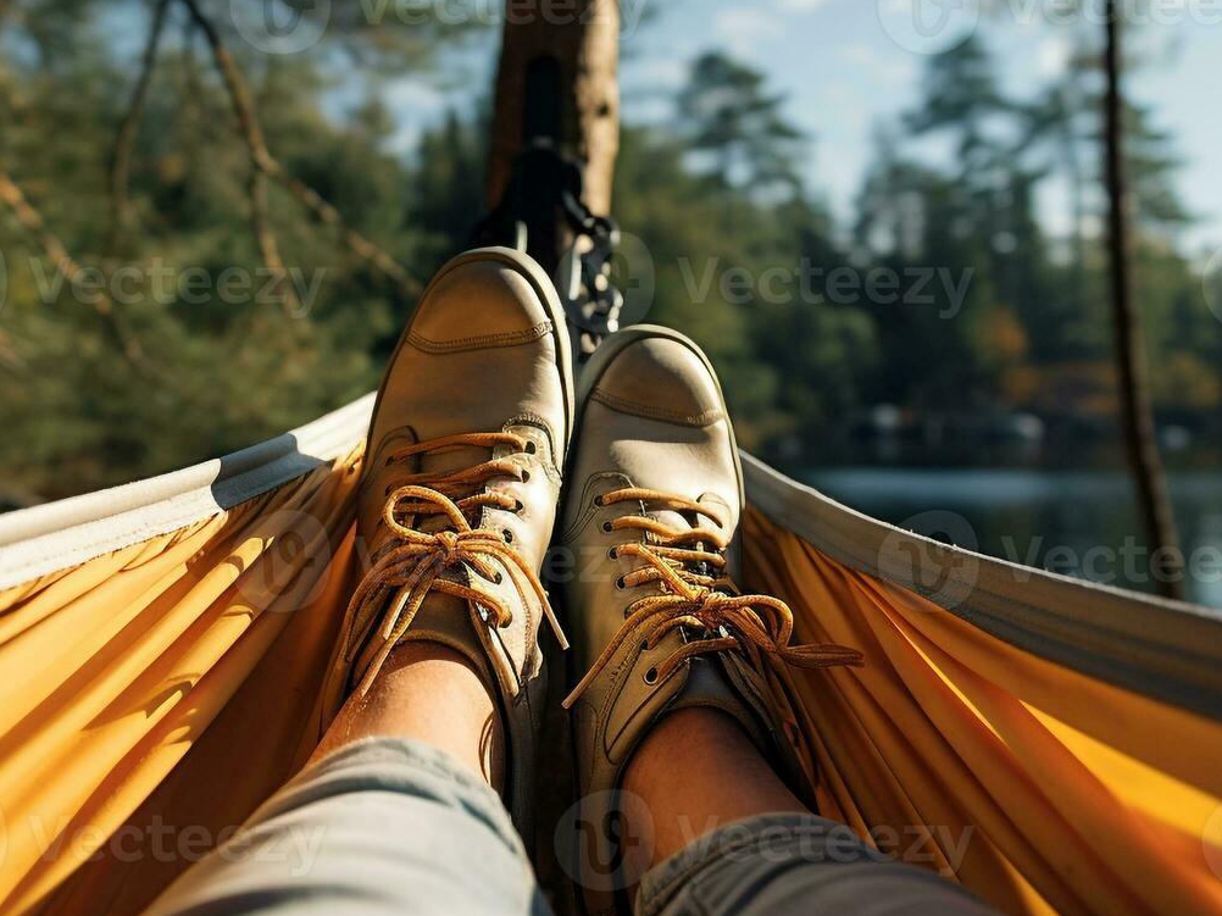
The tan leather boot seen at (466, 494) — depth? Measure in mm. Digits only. 452
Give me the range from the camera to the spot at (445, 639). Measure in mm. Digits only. 372
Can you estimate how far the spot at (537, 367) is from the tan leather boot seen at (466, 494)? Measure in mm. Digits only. 72
